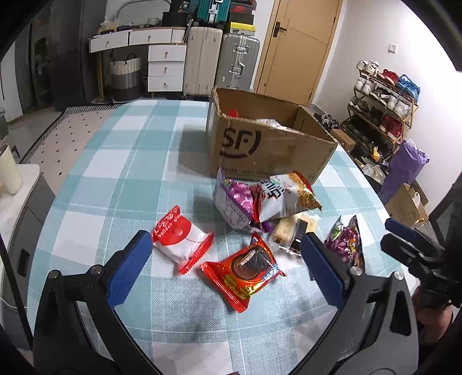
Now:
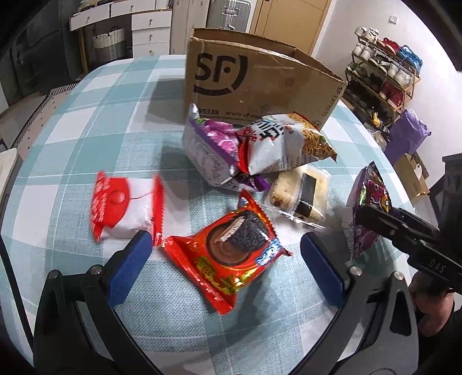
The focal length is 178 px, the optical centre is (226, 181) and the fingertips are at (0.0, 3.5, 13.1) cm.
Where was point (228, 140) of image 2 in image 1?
[247, 200]
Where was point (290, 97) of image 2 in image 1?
[291, 158]
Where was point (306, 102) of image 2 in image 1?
[304, 161]
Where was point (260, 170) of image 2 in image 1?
[267, 219]
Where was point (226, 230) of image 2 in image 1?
[244, 258]
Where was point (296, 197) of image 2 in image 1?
[291, 236]
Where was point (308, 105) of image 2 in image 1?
[306, 163]
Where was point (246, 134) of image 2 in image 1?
[257, 191]
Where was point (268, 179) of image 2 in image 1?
[272, 223]
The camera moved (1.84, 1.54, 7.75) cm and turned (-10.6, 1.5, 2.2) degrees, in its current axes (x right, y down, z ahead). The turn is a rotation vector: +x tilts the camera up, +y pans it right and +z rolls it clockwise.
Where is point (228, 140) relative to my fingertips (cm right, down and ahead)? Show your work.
Match in image 1: (247, 200)
Lens distortion: small
With the camera's turn undone = (247, 200) rotated by (10.6, -1.5, -2.2) degrees = (242, 166)
Parallax in y = 166 - 140 = 26 px
Pixels from centre = 166 - 181 = -15 px
Depth = (focal length × move down - pixels from centre × move ahead) / parallax = (178 × 1.54 - (-15) × 7.75) / 26 = (274.12 - (-116.25)) / 26 = 390.37 / 26 = 15.0 cm
Right of the camera = (x - centre x) × depth / focal length = (228 - 226) × 15.0 / 178 = 0.2 cm
Down from the camera = (y - centre y) × depth / focal length = (140 - 181) × 15.0 / 178 = -3.5 cm
Offset = (right, down, depth) - fingertips = (0.2, -3.5, 15.0) - (0.0, 3.5, 13.1) = (0.2, -7.0, 1.9) cm
If I closed now, would that point be between the fingertips? no
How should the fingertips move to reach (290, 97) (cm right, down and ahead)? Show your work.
Match in image 1: (291, 158)
Lens distortion: too large to triangulate
Depth by eye ≈ 20.6 cm
Right of the camera ≈ 8.4 cm
Down from the camera ≈ -11.1 cm
Offset = (right, down, depth) - fingertips = (8.4, -11.1, 20.6) - (0.0, 3.5, 13.1) = (8.4, -14.6, 7.5) cm
If I closed now, would that point be between the fingertips? no
